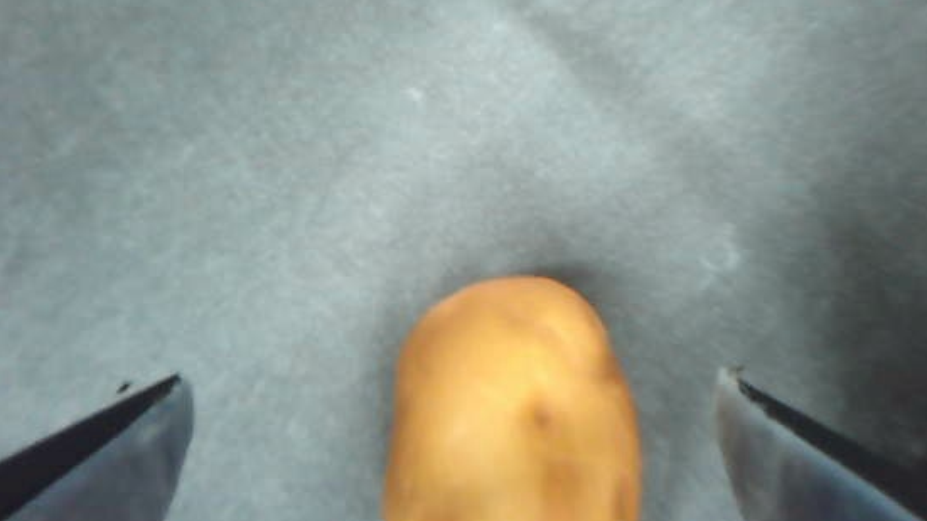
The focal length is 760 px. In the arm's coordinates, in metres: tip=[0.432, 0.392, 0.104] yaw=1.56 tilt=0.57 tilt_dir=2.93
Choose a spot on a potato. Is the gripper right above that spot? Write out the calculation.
Potato: at (511, 501)
Going straight down, the gripper lands at: (443, 392)
Error right in the image ≈ 0.014 m
Error up in the image ≈ -0.023 m
Image right, in the arm's axes = (cos(yaw), sin(yaw)) = (cos(1.56), sin(1.56)) = (0.011, 1.000)
Image up, in the arm's axes = (-sin(yaw), cos(yaw)) = (-1.000, 0.011)
Move = error right * image right + error up * image up = 0.014 * (0.011, 1.000) + (-0.023) * (-1.000, 0.011) = (0.023, 0.014) m
New position = tip + move = (0.432, 0.392) + (0.023, 0.014) = (0.455, 0.406) m
Distance to move = sqrt(0.023^2 + 0.014^2) = 0.027 m
Lined up (within 0.02 m)? 0.027 >= 0.02, so no
